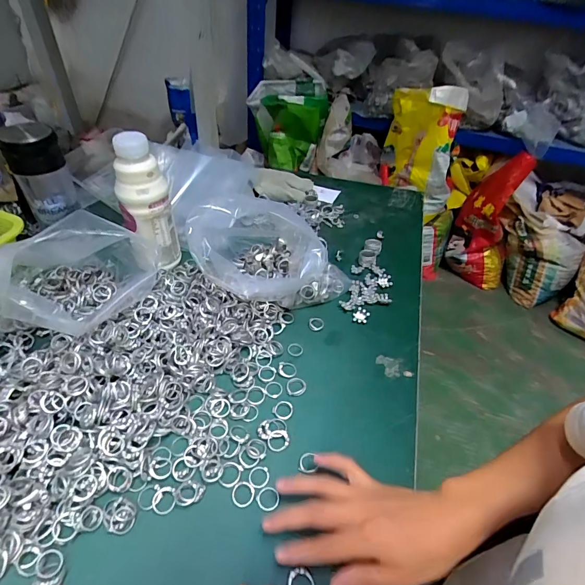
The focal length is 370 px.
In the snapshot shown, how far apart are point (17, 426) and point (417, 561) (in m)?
0.376

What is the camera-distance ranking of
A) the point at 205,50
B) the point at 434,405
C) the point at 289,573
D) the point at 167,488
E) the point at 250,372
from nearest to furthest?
the point at 289,573, the point at 167,488, the point at 250,372, the point at 205,50, the point at 434,405

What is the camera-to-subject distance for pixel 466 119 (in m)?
1.518

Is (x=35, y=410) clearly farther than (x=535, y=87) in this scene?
No

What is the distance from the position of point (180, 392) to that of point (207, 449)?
0.070 m

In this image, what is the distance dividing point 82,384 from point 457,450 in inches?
41.91

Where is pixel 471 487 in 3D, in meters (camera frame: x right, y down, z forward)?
(0.149, 0.163, 0.312)

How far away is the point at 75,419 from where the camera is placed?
15.02 inches

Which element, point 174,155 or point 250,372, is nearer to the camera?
point 250,372

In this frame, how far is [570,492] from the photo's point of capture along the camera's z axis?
219 mm

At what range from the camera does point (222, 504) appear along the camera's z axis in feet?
1.131

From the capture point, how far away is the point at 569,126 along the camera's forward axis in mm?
1500

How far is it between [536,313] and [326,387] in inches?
60.57

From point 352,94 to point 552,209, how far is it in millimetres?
1015

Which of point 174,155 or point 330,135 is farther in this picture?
point 330,135

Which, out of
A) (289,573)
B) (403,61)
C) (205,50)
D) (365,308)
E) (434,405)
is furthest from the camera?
(403,61)

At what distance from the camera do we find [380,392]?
0.444 m

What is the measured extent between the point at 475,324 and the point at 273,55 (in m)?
1.435

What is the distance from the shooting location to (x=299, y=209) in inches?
28.19

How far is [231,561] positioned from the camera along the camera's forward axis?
0.318 meters

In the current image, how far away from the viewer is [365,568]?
285mm

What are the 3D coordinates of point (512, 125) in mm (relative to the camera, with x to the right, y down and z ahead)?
(886, -670, 1507)

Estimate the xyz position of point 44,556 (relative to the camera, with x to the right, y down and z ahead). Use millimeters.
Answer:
(-202, 215, 305)
